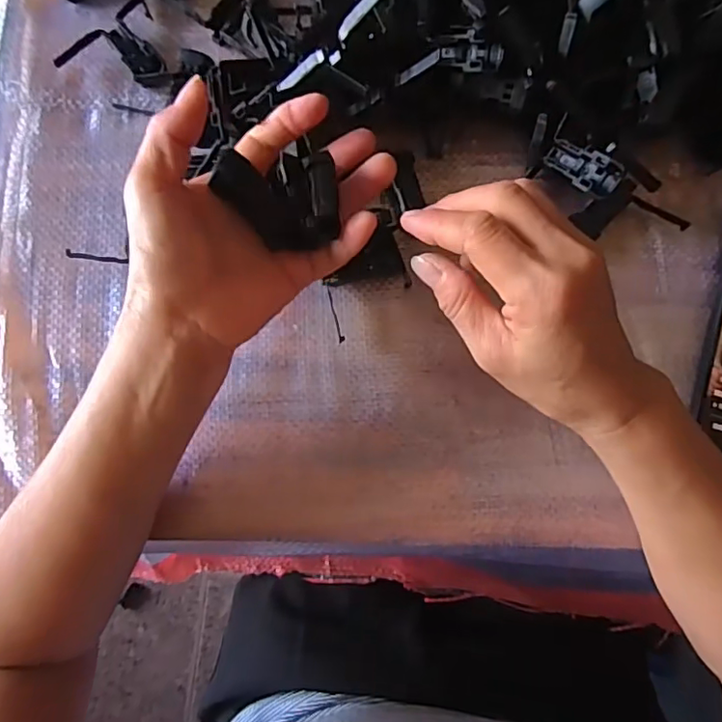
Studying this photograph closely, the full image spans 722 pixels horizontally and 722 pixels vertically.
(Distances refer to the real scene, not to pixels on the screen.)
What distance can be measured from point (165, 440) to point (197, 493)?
69 mm

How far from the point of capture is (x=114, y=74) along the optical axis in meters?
0.358

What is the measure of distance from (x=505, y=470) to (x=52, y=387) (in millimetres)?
267

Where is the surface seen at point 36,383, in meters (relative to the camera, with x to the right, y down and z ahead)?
(-0.190, 0.013, 0.322)

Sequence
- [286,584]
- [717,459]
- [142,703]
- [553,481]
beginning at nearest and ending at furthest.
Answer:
[717,459], [553,481], [286,584], [142,703]

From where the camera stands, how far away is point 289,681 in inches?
16.73

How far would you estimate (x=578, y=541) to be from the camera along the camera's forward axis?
306 millimetres

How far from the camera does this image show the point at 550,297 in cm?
21.7

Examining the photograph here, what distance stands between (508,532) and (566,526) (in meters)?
0.032

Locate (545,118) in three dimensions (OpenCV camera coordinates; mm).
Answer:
(108, -142, 321)

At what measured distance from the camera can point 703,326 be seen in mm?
322

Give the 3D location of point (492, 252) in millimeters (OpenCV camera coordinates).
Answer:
(54, -44, 223)

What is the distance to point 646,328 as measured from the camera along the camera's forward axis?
1.090ft

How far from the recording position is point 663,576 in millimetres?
281

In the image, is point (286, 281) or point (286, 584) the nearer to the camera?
point (286, 281)

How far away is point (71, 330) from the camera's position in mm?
330

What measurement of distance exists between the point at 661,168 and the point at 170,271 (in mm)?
305

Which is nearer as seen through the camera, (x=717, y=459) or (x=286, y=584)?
(x=717, y=459)

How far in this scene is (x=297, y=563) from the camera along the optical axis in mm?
447

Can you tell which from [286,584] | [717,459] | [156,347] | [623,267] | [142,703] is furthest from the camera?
[142,703]

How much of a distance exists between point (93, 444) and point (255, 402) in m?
0.095

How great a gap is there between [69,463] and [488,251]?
20.8 cm
